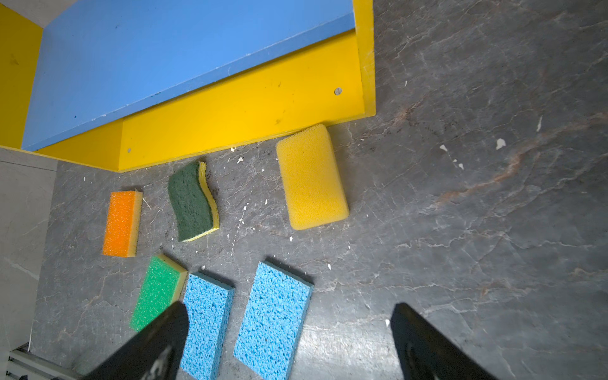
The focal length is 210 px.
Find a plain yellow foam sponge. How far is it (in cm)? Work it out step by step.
Position in the image: (317, 206)
Endpoints: (298, 133), (321, 224)
Size in pixels = sqrt((321 - 298)**2 + (224 - 133)**2) = 94 px
Real size ~ 11.3 cm
Distance = focal length * real size / size in pixels = 210 * 11.3 / 94 = 25.2 cm
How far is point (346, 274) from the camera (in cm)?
25.4
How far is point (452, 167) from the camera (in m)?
0.227
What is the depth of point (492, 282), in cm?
20.3
